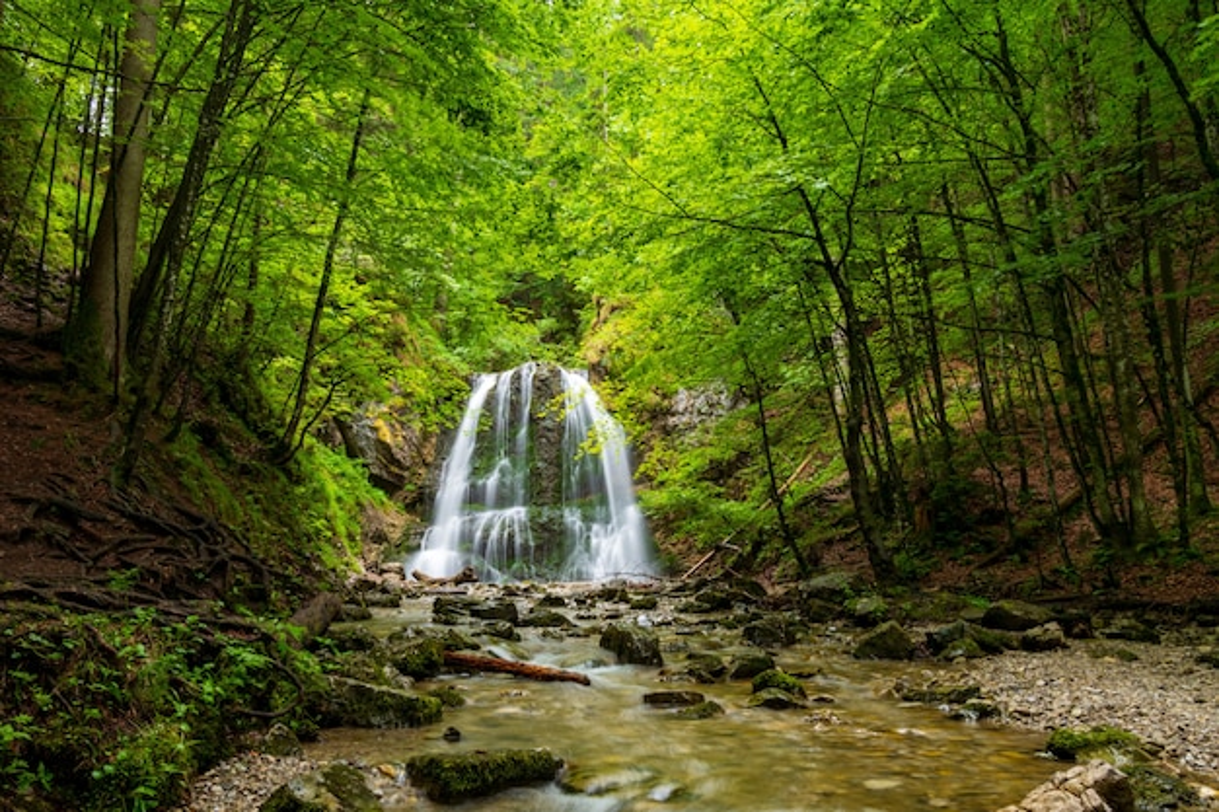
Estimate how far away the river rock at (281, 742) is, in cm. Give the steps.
Edge pixels: (259, 744), (302, 744)
True span ≈ 25.1 cm
Span in the image = 302 − 259 = 43 px
Focal length ≈ 710 px
Depth = focal length × true span ÷ span in the image = 710 × 25.1 ÷ 43 = 414.4 cm
